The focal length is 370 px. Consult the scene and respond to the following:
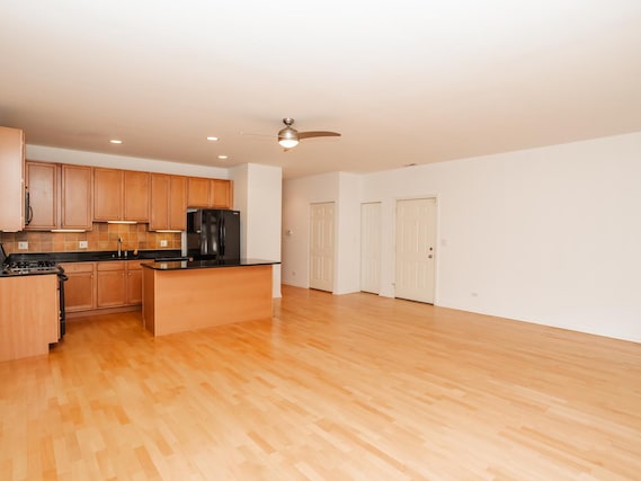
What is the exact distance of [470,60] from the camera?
2796 mm

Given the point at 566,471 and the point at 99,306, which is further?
the point at 99,306

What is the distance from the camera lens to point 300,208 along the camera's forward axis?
885 centimetres

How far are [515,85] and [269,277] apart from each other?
400cm

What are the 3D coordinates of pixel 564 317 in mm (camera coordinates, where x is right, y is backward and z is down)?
(3447, -5438, 1083)

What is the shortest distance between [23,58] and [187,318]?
3.27 metres

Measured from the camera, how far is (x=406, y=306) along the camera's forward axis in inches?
267

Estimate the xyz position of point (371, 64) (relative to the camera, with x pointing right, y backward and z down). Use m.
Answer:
(0.38, -2.86, -1.33)

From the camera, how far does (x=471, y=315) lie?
6.15 metres

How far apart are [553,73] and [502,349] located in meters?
2.94

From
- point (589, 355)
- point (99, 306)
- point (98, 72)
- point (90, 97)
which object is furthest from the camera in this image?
point (99, 306)

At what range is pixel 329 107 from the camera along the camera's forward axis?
12.6 feet

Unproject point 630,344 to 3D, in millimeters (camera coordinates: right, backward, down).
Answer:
(3807, -4768, 1276)

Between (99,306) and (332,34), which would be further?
(99,306)

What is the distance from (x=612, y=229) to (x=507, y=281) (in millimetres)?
1521

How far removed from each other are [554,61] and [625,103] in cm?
152

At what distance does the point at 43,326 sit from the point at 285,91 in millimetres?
3528

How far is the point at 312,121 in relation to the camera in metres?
4.29

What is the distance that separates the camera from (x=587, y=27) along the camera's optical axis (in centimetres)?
236

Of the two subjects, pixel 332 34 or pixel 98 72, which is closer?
pixel 332 34

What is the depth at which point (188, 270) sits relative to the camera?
16.0 ft

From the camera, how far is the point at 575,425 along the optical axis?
2700 millimetres

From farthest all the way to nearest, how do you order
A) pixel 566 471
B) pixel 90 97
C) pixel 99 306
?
pixel 99 306
pixel 90 97
pixel 566 471
